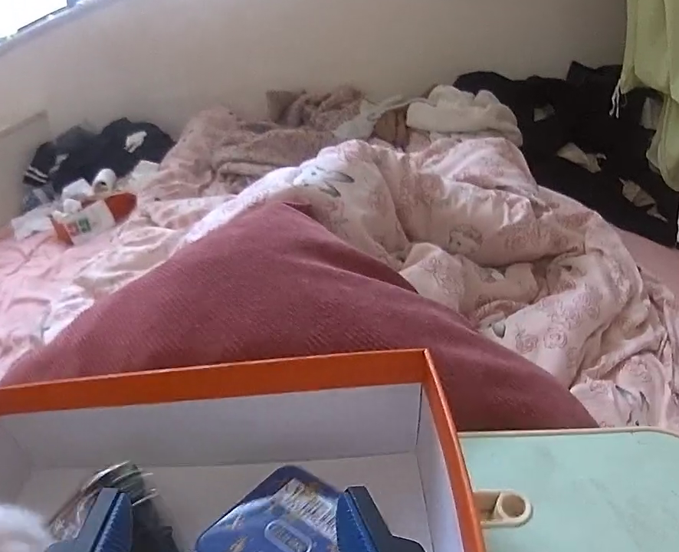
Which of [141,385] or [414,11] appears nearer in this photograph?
[141,385]

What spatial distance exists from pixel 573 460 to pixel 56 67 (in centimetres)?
138.5

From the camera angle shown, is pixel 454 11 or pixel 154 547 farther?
pixel 454 11

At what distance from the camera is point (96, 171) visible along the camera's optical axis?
3.612ft

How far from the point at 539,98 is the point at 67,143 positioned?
116.2 centimetres

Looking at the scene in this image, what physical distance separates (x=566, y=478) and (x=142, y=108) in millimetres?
1258

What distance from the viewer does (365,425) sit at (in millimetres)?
232

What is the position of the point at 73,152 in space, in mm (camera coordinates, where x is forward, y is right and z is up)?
(1100, -686, 372)

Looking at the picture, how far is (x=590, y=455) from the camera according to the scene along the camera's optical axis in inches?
8.49

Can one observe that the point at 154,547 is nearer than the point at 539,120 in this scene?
Yes

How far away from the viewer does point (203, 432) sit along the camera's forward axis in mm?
230

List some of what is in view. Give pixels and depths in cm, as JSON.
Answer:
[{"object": "mint-green lap table", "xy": [617, 516], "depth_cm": 18.1}]

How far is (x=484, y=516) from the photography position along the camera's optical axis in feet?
0.655

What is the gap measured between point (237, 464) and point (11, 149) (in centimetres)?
125.5

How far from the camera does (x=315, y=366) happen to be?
218mm

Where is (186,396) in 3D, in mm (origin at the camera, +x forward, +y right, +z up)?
(221, -76, -60)

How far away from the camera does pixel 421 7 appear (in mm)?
895

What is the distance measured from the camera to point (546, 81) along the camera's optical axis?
858 mm
